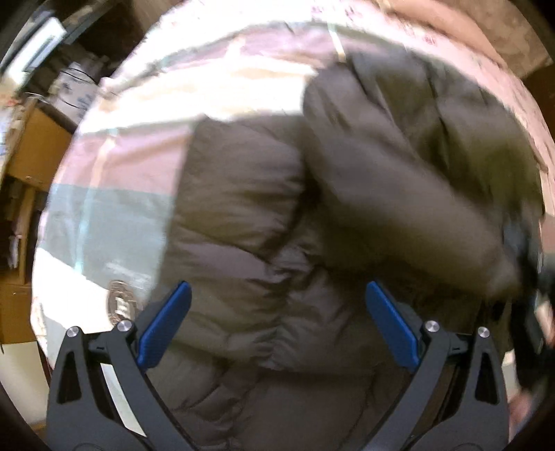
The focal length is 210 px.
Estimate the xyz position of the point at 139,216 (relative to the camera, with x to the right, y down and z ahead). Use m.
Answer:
(-0.192, -0.008, 0.254)

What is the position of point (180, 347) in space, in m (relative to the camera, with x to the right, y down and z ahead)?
(-0.105, 0.135, 0.184)

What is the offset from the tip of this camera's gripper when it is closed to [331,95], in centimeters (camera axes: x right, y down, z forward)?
(4.2, -13.2, 0.9)

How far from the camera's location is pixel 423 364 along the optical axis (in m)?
0.045

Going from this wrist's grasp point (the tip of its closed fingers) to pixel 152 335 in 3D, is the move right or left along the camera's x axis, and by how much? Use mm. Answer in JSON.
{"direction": "left", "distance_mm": 48}

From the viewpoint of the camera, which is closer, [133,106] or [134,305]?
[134,305]

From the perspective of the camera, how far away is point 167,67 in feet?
1.036

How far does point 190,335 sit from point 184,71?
1.415ft

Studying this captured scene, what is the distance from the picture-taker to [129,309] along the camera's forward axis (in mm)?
233

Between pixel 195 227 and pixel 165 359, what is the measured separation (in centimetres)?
15.9

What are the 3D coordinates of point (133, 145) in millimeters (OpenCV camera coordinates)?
(-239, -127, 277)

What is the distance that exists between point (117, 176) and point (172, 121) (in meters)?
0.126

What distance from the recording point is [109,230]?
253 millimetres

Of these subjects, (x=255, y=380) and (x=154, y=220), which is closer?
(x=255, y=380)

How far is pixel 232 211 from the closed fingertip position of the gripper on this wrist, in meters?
0.081

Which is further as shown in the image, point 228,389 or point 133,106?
point 133,106

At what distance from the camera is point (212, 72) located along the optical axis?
0.974ft

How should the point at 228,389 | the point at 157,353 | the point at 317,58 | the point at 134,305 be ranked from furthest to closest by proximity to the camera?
the point at 317,58 → the point at 134,305 → the point at 228,389 → the point at 157,353

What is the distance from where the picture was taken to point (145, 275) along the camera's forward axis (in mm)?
239

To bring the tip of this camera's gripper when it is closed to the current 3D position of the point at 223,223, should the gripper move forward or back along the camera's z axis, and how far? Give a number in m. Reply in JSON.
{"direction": "forward", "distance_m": 0.055}

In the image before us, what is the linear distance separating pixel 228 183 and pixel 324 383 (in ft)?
0.773

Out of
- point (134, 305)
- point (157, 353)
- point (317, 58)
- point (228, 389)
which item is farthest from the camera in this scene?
point (317, 58)

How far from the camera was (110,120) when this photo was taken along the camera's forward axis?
300mm

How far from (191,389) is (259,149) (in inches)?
10.73

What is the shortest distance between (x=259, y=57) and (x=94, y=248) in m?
0.432

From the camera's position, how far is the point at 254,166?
19.3 cm

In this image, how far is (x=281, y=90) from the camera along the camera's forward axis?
10.83 inches
